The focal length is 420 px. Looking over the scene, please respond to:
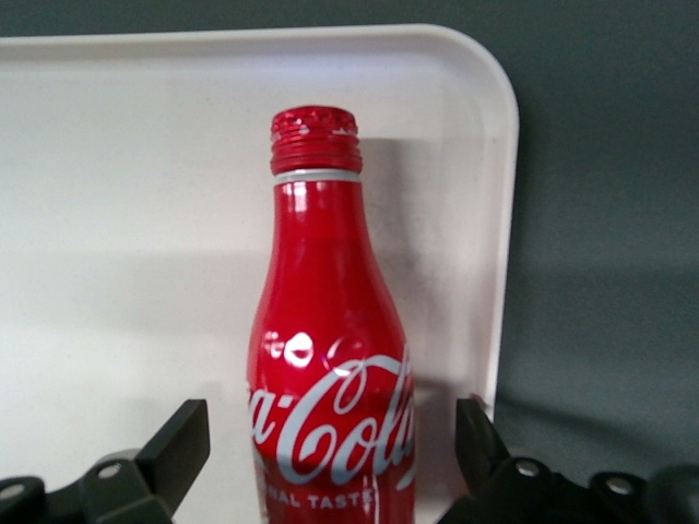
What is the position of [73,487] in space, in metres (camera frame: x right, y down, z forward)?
(-0.066, 0.053, 0.097)

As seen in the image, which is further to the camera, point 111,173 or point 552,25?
point 111,173

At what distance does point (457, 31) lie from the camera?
0.160m

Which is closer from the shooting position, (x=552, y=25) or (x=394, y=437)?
(x=394, y=437)

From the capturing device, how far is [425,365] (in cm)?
16.6

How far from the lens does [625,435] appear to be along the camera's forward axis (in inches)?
6.07

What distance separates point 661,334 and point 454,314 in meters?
0.073

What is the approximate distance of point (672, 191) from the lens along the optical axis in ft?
0.487

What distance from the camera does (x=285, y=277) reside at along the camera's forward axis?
0.128m

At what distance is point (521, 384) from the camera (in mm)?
160

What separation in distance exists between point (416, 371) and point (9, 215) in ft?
0.665

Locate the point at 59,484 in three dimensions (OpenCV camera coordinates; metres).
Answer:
(-0.140, 0.106, 0.198)

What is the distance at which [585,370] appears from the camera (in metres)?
0.156

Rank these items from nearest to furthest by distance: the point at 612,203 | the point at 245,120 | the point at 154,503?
the point at 154,503, the point at 612,203, the point at 245,120

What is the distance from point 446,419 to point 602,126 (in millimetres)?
125

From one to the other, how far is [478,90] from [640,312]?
0.333 feet

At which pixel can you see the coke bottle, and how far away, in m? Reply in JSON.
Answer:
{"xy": [328, 329], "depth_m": 0.122}

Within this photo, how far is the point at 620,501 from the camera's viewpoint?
0.274ft
